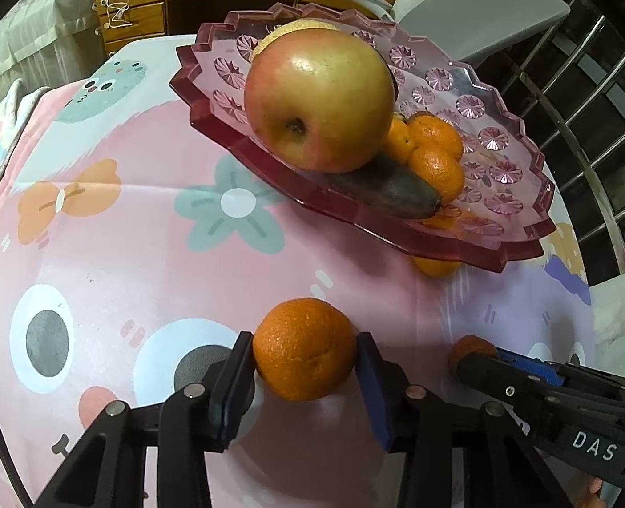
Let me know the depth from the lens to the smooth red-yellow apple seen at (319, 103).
0.084 m.
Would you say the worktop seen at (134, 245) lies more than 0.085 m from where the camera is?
Yes.
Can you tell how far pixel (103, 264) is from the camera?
0.126 m.
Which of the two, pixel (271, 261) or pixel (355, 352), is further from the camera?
Pixel (271, 261).
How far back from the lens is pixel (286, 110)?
0.091 m.
